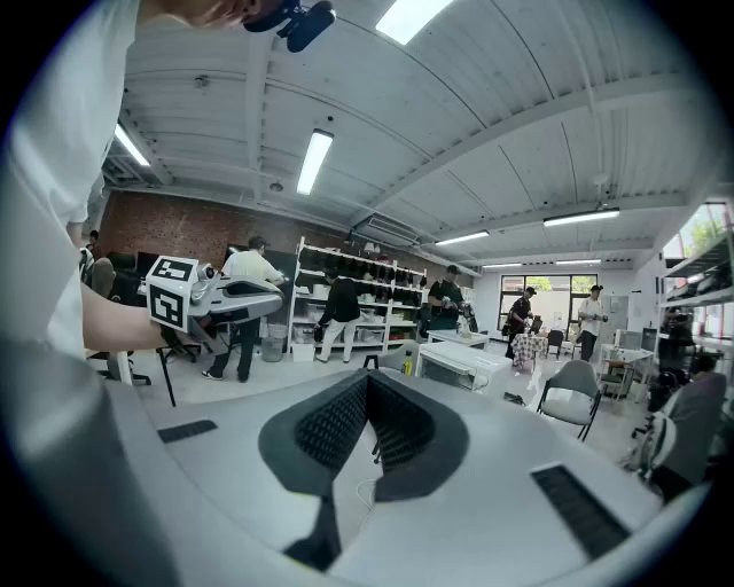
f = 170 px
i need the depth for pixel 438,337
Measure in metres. Close to 2.162 metres.
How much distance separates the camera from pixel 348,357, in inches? The depth is 116.0 inches.
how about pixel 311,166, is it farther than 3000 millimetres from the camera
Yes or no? no
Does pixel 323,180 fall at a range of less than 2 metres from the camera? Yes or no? no
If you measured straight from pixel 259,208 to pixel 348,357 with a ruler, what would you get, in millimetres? approx 3526 millimetres
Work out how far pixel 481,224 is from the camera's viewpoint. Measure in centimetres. Its depth is about 325.1 centimetres.
